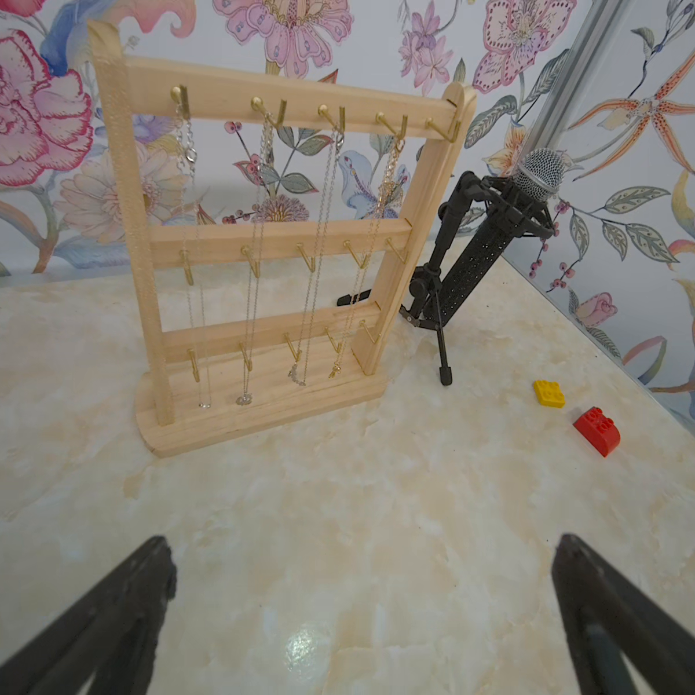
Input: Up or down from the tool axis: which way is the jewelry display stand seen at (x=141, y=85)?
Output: up
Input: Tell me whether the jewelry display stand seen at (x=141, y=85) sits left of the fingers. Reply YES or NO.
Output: YES
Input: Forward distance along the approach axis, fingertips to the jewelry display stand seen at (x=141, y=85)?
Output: approximately 149mm
